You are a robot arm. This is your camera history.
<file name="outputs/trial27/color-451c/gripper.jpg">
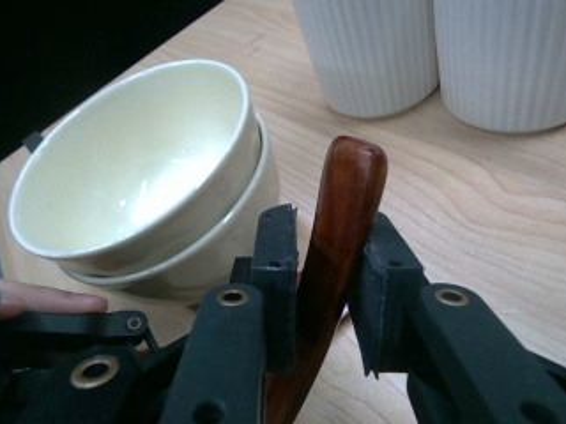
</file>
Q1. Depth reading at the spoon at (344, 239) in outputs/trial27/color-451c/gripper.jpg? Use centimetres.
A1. 8.6 centimetres

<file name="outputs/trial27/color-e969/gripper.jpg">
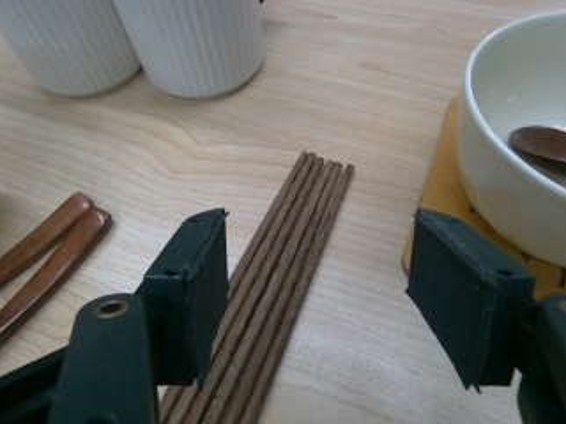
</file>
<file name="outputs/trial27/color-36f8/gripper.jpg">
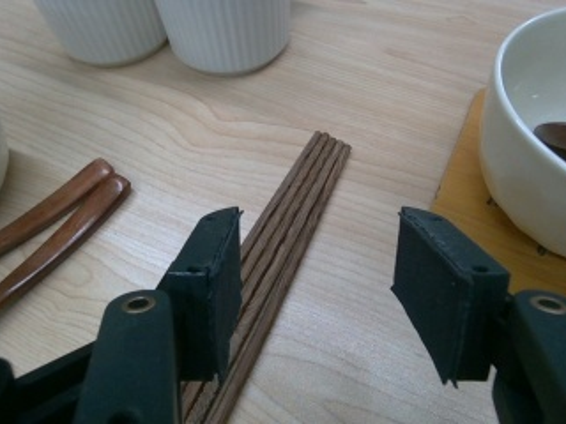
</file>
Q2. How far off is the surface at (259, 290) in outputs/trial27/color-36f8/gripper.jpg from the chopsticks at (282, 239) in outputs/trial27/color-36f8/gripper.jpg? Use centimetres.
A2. 2.8 centimetres

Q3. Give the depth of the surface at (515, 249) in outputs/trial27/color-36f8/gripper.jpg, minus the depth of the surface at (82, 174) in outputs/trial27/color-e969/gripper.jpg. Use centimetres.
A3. -5.5 centimetres

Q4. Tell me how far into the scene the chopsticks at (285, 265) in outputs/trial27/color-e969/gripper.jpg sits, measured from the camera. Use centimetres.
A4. 18.3 centimetres

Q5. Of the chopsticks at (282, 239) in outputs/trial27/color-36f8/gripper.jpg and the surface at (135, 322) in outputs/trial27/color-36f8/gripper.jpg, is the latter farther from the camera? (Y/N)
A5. N

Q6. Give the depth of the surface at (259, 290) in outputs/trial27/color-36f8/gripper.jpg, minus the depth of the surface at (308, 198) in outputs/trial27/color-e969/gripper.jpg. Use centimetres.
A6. -3.4 centimetres

